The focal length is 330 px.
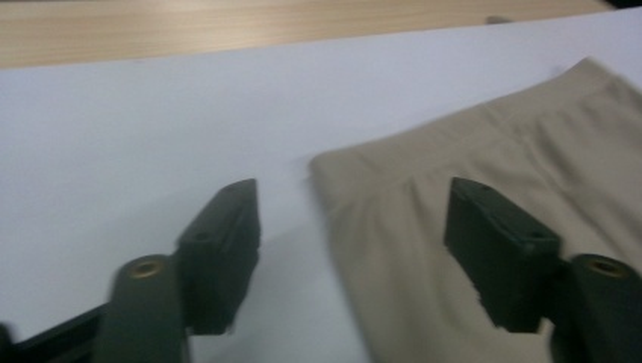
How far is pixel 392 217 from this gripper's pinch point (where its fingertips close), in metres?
0.042

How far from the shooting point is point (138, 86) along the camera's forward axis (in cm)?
16.2

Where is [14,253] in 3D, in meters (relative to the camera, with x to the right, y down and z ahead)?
(-0.103, 0.024, 0.109)

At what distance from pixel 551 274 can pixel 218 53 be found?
0.614 ft

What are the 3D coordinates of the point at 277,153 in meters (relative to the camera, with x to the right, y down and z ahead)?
(-0.021, -0.013, 0.157)

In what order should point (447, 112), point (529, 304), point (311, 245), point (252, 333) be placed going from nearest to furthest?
1. point (529, 304)
2. point (252, 333)
3. point (311, 245)
4. point (447, 112)

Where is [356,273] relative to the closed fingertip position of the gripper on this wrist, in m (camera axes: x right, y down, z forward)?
(0.004, 0.029, 0.017)

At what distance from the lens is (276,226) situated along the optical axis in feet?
0.445

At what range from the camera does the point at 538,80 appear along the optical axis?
25.3 cm

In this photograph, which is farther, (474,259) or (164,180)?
(164,180)

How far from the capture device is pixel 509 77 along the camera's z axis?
0.245 m

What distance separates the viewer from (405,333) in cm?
12.1

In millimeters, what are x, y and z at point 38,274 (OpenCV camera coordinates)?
(-93, 31, 107)

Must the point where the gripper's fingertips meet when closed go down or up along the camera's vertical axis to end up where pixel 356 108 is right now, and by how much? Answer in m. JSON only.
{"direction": "up", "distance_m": 0.050}

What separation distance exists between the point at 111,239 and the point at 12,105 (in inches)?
3.23

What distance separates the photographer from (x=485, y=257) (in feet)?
0.261

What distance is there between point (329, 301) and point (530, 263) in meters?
0.074

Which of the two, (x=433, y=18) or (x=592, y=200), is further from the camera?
(x=433, y=18)

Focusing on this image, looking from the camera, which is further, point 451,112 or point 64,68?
point 451,112

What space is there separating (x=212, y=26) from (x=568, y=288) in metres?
0.257

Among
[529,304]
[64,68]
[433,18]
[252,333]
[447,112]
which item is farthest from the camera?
[433,18]

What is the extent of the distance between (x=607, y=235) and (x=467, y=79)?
12.7 cm

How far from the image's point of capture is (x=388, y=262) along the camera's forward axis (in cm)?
13.6

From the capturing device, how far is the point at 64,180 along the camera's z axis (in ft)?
0.417

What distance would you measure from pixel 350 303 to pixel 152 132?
11.4cm

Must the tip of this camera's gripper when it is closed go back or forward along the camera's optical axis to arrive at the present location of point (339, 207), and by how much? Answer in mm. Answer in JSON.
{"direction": "forward", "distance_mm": 31}

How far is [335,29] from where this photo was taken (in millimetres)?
274
